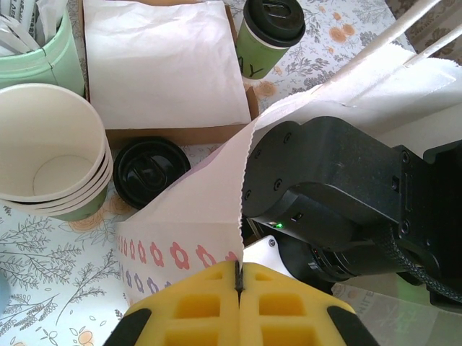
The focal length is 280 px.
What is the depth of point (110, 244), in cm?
32.4
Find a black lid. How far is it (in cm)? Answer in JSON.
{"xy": [151, 162], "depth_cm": 34.3}
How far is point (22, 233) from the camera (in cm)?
30.1
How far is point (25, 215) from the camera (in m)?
0.31
